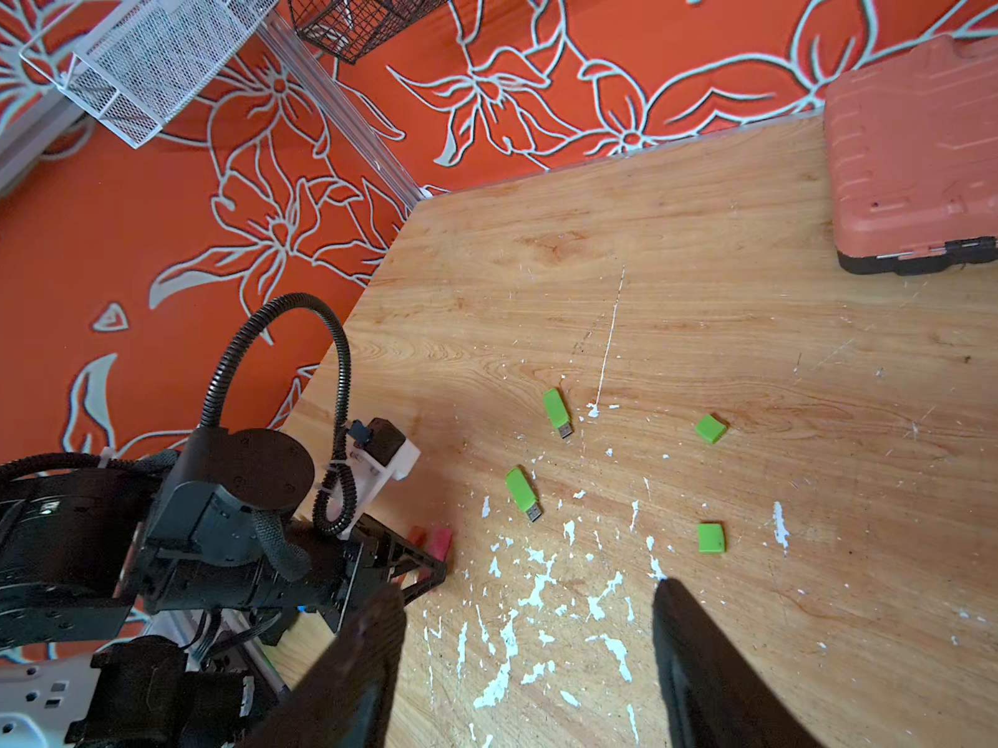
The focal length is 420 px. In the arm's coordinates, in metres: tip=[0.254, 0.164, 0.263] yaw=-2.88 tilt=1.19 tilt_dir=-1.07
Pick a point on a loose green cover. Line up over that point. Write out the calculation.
Loose green cover: pixel (711, 429)
Going straight down, the gripper lands at: (732, 678)
Gap right in the picture: about 0.028 m, ignoring height (the point only appears left of the landing spot because of the viewpoint)
Gap up in the picture: about 0.153 m
Picture right, in the arm's axes = (cos(yaw), sin(yaw)) = (cos(-2.88), sin(-2.88)) = (-0.966, -0.259)
Picture up, in the arm's axes = (-sin(yaw), cos(yaw)) = (0.259, -0.966)
Move = gap right * picture right + gap up * picture up = 0.028 * (-0.966, -0.259) + 0.153 * (0.259, -0.966) = (0.013, -0.155) m
Target = tip + move = (0.254, 0.164) + (0.013, -0.155) = (0.267, 0.009) m
Length of the move = sqrt(0.013^2 + (-0.155)^2) = 0.156 m
Already lined up (within 0.02 m)? 0.156 >= 0.02, so no
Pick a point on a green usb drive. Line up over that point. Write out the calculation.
Green usb drive: pixel (557, 412)
Going straight down, the gripper lands at: (732, 678)
Gap right in the picture: about -0.108 m
Gap up in the picture: about 0.207 m
Picture right, in the arm's axes = (cos(yaw), sin(yaw)) = (cos(-2.88), sin(-2.88)) = (-0.966, -0.259)
Picture up, in the arm's axes = (-sin(yaw), cos(yaw)) = (0.259, -0.966)
Move = gap right * picture right + gap up * picture up = -0.108 * (-0.966, -0.259) + 0.207 * (0.259, -0.966) = (0.158, -0.172) m
Target = tip + move = (0.254, 0.164) + (0.158, -0.172) = (0.412, -0.008) m
Length of the move = sqrt(0.158^2 + (-0.172)^2) = 0.234 m
Already lined up (within 0.02 m)? 0.234 >= 0.02, so no
